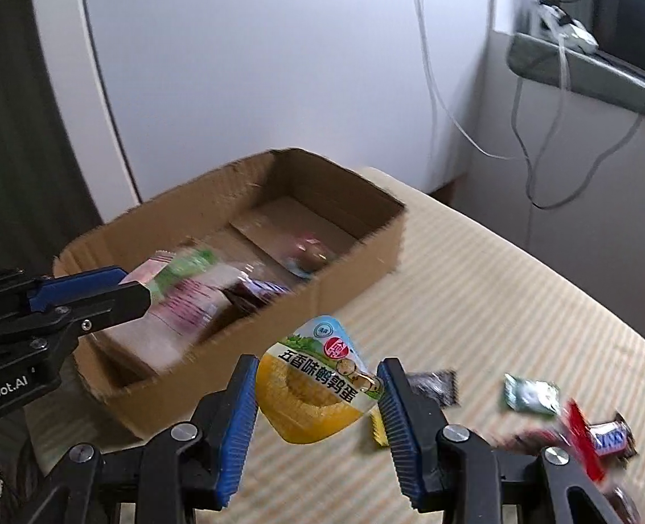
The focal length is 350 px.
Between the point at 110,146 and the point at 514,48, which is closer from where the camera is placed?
the point at 110,146

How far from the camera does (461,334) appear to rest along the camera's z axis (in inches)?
9.85

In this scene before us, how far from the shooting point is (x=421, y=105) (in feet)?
1.610

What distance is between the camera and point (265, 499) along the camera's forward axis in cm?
16.5

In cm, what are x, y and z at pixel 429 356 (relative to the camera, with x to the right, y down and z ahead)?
(7.7, 6.7, 23.8)

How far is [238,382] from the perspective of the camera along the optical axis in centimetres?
9.8

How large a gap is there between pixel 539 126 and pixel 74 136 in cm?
66.6

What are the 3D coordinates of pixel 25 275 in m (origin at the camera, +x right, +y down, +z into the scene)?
(-0.164, 0.006, 0.142)

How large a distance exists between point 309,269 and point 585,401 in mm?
249

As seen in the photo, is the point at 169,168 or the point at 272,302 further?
the point at 169,168

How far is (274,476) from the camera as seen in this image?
0.177m

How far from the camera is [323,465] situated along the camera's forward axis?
0.182m

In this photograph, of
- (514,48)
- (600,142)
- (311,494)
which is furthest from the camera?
(514,48)

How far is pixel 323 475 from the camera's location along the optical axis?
0.177 m

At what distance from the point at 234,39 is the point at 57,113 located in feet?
0.553

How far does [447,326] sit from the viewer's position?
257mm

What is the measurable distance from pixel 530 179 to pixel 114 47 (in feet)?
2.195

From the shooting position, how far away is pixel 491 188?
2.160ft

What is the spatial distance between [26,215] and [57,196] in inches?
1.96

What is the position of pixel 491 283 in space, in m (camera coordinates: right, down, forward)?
(0.150, 0.018, 0.286)

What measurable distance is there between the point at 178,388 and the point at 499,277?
0.275 m

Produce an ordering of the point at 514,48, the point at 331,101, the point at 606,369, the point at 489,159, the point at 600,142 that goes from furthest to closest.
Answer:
the point at 489,159 > the point at 514,48 > the point at 600,142 > the point at 331,101 > the point at 606,369
